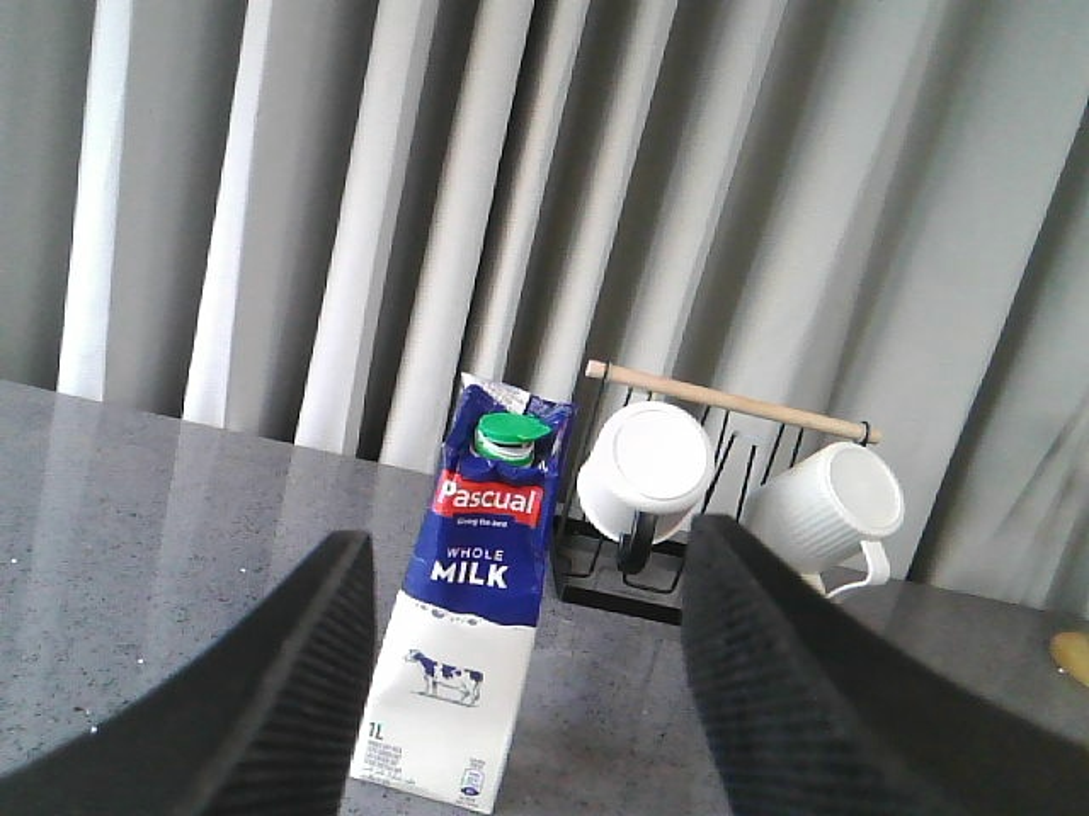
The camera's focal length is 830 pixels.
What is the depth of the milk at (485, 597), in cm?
39.1
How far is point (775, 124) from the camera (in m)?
0.788
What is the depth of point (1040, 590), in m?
0.894
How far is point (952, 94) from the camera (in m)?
0.786
